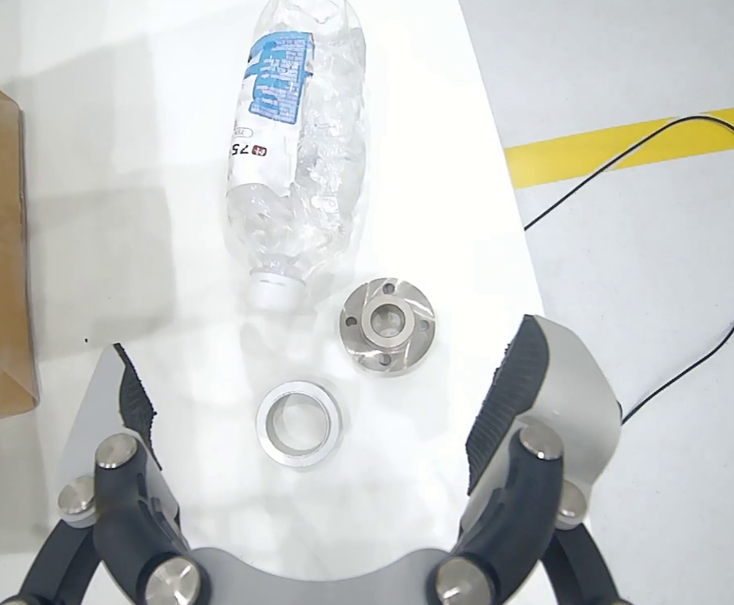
- which is nearer, the metal flange near (388, 325) or the surface at (154, 21)
- The metal flange near (388, 325).
- Compute the depth of the crushed plastic bottle near (300, 145) in camera coordinates.
- Around 21.5 cm.
- Tell me by how much the surface at (585, 14) is farther from the camera than the surface at (427, 255).
- Around 73.4 cm.
